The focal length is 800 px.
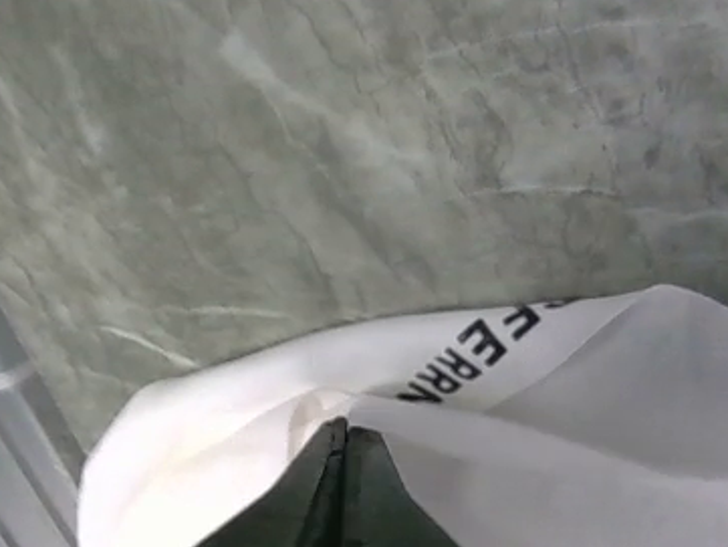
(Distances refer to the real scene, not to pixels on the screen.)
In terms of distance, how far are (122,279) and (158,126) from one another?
0.127ft

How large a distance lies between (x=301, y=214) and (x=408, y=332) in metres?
0.03

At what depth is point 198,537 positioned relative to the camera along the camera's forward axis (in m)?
0.18

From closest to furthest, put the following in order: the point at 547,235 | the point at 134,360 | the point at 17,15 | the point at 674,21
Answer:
the point at 674,21, the point at 547,235, the point at 17,15, the point at 134,360

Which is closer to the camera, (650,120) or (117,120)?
(650,120)

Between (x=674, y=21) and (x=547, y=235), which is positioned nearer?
(x=674, y=21)

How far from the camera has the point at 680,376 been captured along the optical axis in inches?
5.14

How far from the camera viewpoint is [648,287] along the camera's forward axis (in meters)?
0.13

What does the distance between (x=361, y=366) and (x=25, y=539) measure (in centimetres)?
15.2

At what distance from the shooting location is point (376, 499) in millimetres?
101

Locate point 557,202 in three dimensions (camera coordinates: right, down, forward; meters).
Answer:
(0.031, -0.011, 0.128)

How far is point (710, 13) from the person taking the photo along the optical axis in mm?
108

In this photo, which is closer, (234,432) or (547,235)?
(547,235)

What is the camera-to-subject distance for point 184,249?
16.3cm

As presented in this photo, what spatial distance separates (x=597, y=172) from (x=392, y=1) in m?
0.04

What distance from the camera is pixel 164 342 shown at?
0.582ft

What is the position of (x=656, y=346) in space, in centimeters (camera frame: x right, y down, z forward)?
(4.8, 1.2, 13.0)

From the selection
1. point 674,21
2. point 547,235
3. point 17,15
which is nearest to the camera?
point 674,21

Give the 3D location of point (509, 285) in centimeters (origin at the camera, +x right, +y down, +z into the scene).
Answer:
(2.5, 0.2, 13.8)

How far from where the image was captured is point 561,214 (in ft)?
0.42

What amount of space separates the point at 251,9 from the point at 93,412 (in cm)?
11.3

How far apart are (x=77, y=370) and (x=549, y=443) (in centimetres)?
11.6

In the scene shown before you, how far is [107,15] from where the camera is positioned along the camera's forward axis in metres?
0.15
